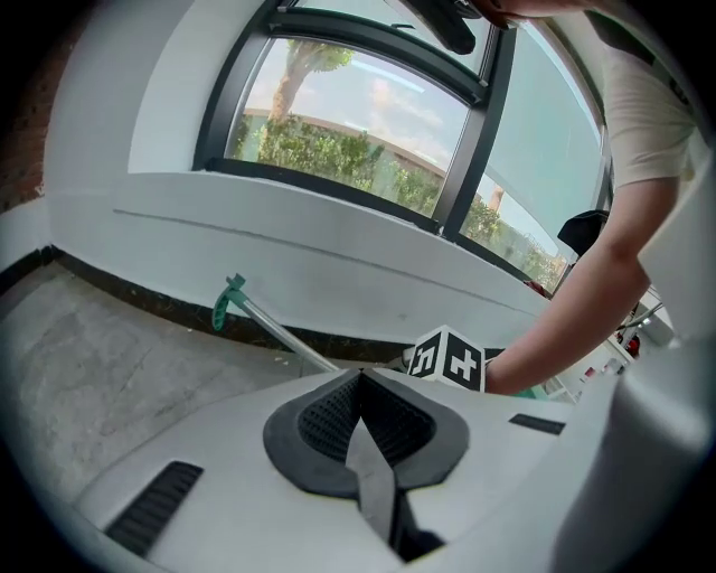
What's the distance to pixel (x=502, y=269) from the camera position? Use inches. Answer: Roughly 31.8 inches.
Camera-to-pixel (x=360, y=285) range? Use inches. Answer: Roughly 14.7 inches.
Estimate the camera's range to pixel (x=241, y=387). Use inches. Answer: Roughly 12.0 inches.
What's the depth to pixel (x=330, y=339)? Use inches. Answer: Roughly 17.2 inches.
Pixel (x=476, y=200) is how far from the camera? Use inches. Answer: Roughly 26.5 inches.
